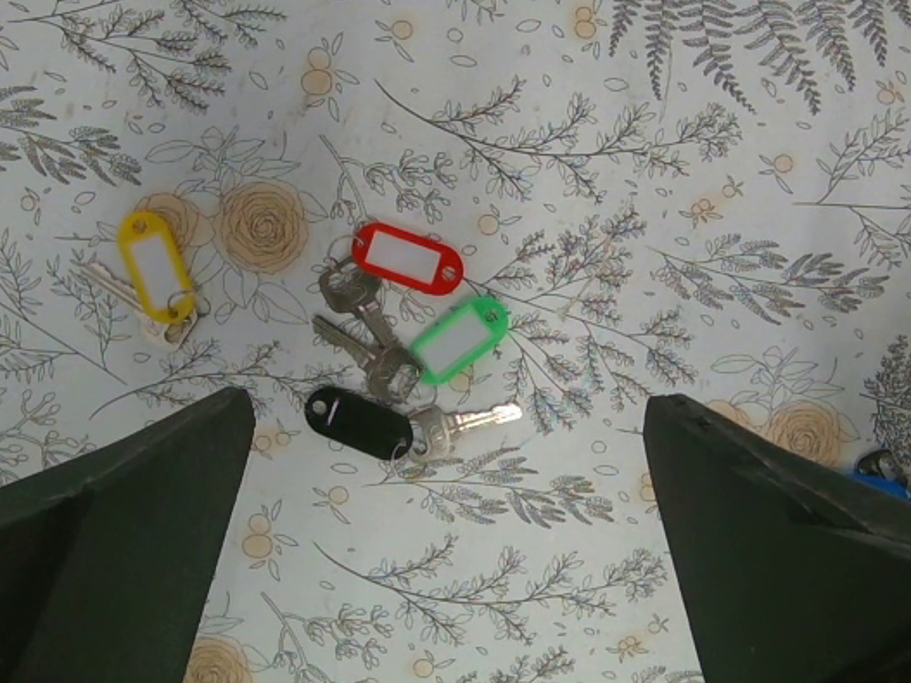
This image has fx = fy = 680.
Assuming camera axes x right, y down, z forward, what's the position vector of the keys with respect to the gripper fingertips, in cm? (-2.5, 0.2, 14.3)
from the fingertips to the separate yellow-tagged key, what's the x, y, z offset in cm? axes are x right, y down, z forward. (-12.4, -4.2, 13.1)
